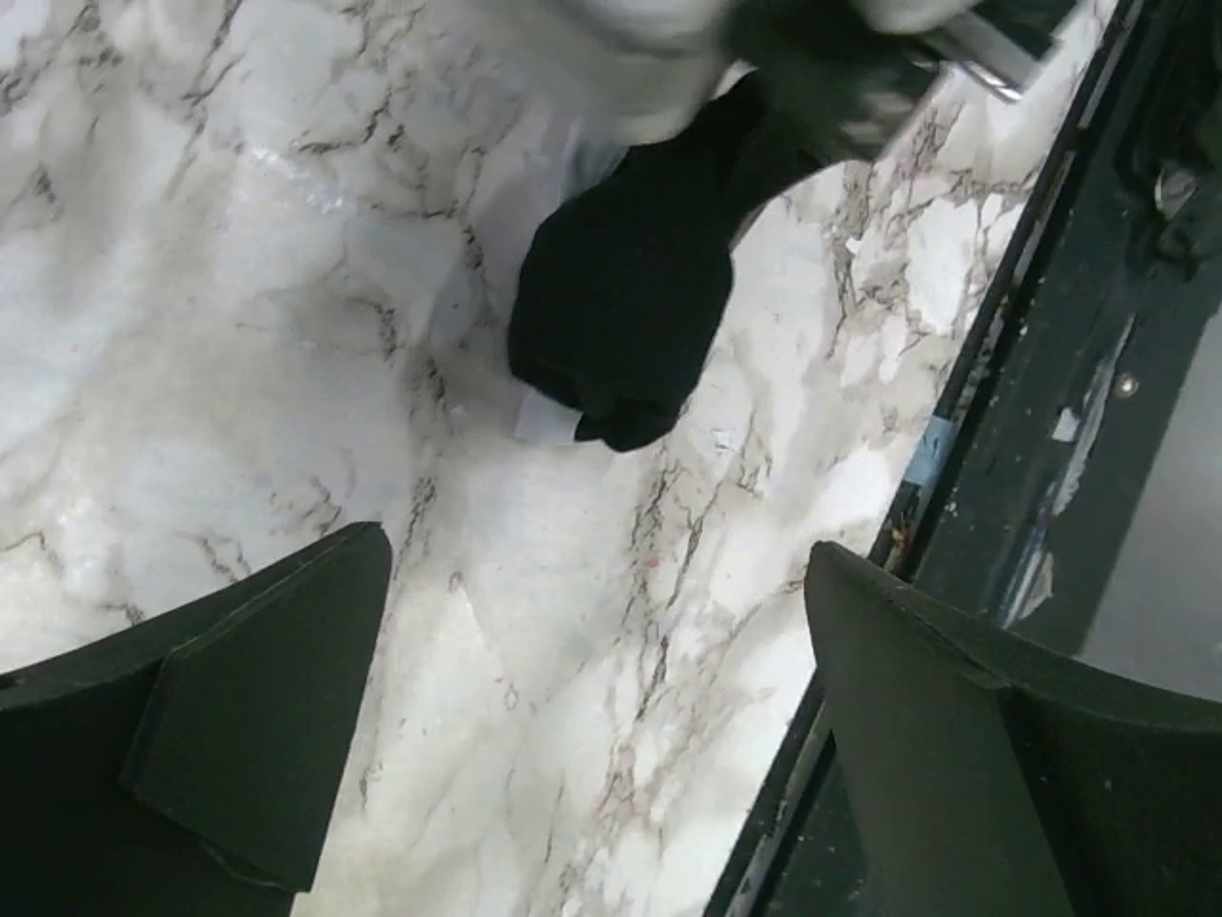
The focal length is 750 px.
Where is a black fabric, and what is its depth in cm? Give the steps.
Pixel: (625, 277)
Endpoints: (567, 202), (728, 292)
Size in the image = √((728 - 567)² + (292 - 202)²) = 184 px
True size ≈ 4.9 cm
Distance = focal length × true size / size in the image = 750 × 4.9 / 184 = 20.0 cm
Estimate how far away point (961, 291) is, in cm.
31.4
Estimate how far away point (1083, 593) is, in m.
0.365
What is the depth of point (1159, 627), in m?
0.398
